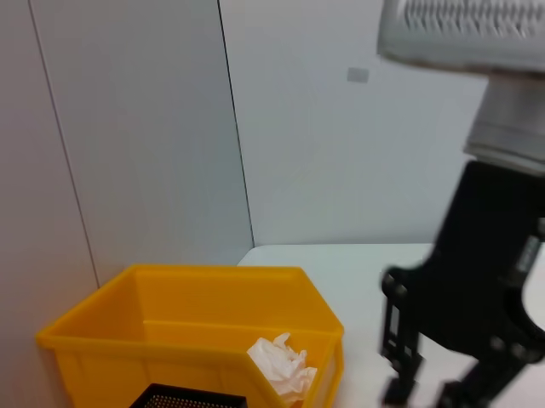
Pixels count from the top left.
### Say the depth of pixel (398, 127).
78.3 centimetres

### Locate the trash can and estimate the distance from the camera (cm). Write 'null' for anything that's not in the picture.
(169, 311), 52.7 centimetres

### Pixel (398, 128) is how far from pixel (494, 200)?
58.0 centimetres

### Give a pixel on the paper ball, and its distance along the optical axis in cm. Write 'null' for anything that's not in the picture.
(280, 363), 45.2 centimetres

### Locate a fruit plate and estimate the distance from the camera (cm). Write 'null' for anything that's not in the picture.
null

